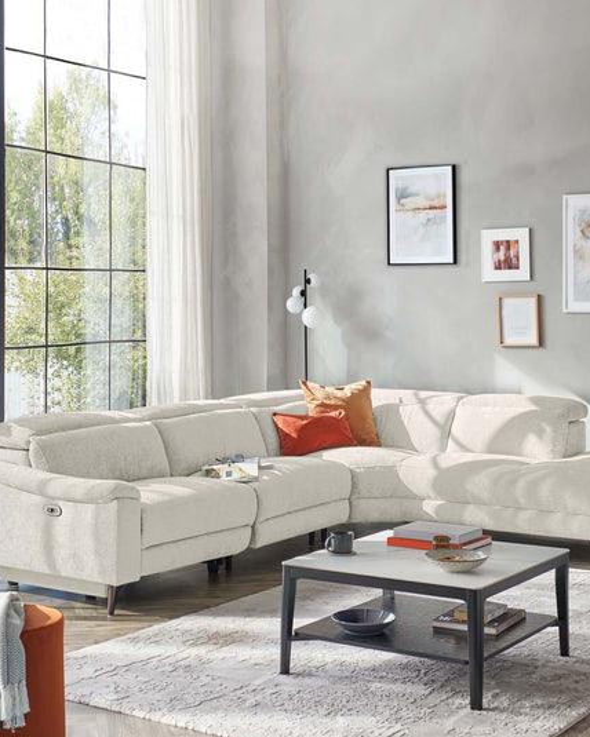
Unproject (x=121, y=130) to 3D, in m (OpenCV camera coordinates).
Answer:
(-1.20, -1.65, 8.06)

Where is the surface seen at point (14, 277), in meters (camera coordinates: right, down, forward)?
(-1.73, -0.56, 7.17)

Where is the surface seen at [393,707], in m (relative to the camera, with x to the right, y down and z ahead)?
(0.35, 1.19, 4.05)

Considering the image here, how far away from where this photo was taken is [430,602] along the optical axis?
4855mm

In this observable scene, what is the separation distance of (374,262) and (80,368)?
2264 mm

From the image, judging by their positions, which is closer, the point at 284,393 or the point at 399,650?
the point at 399,650

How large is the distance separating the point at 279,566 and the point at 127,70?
3.73 meters

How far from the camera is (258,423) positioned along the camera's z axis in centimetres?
725

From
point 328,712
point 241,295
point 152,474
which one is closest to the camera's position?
point 328,712

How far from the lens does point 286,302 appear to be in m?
8.93

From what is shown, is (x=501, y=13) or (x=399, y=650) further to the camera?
(x=501, y=13)

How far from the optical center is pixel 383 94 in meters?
8.34

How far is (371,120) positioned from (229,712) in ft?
17.6

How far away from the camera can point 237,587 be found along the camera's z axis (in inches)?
232

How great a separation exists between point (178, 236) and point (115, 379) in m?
1.14

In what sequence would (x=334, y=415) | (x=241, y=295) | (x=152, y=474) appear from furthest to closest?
(x=241, y=295)
(x=334, y=415)
(x=152, y=474)

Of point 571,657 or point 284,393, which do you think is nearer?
point 571,657

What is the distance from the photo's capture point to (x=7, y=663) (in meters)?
3.33

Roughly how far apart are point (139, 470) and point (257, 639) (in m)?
1.62

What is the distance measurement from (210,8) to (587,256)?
135 inches

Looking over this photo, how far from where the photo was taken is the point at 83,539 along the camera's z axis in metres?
5.33

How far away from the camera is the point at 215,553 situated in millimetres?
5830

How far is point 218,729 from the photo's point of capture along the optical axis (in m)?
3.86
